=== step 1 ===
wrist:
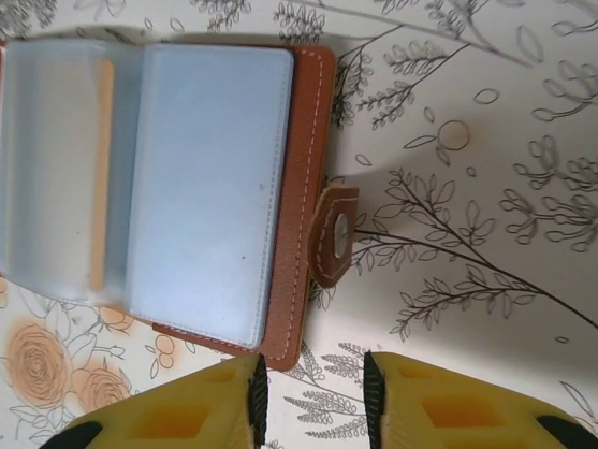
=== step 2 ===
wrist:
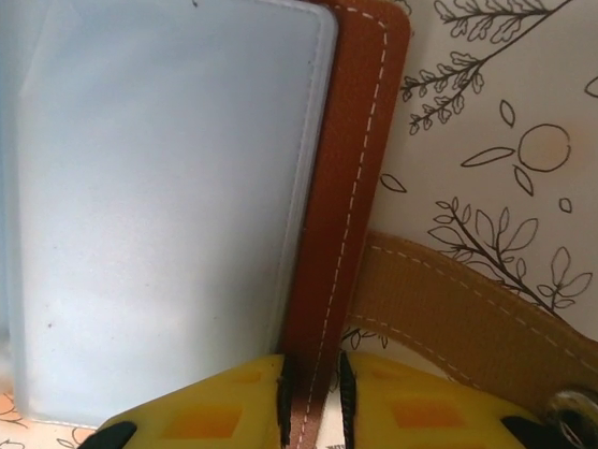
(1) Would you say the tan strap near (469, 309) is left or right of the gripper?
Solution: Right
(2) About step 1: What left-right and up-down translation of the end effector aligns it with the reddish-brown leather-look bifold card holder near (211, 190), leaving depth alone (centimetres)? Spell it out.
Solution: Left: three centimetres, up: two centimetres
